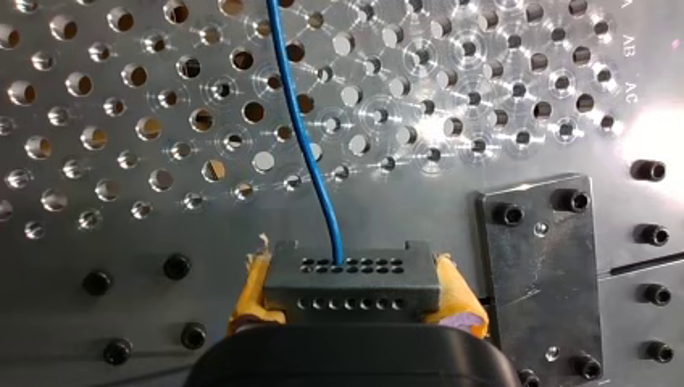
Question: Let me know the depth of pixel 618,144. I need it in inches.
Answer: About 8.6 in

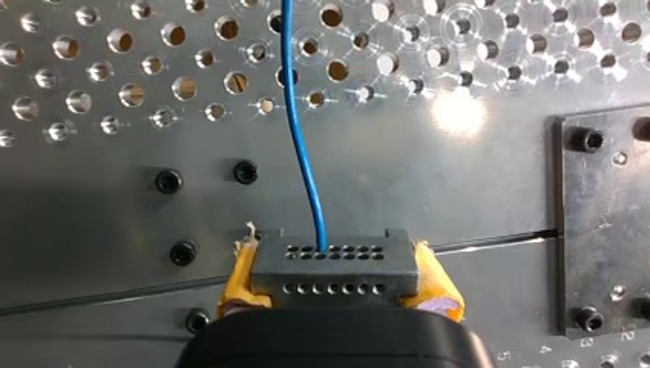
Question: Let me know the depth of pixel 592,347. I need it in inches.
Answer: About 8.5 in

